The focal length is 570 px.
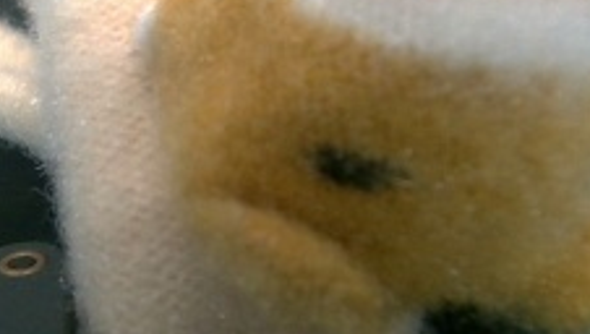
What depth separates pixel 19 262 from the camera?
0.075 metres

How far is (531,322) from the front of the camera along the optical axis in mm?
71

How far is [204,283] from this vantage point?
2.44 inches

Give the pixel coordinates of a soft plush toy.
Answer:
[319, 176]

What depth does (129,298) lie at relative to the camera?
63mm

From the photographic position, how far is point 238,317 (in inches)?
2.42

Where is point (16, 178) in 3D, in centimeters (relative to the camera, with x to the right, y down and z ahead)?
(-5.1, 0.2, 9.7)

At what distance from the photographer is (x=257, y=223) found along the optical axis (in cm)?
6.0

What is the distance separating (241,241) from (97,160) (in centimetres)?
2.0

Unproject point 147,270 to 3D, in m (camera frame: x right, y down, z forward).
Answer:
(-0.017, 0.012, 0.063)

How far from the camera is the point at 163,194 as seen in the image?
2.49 inches

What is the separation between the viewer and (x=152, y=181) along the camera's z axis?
0.209 feet

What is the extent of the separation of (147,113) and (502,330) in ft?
0.161

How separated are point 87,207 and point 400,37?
3.9 centimetres
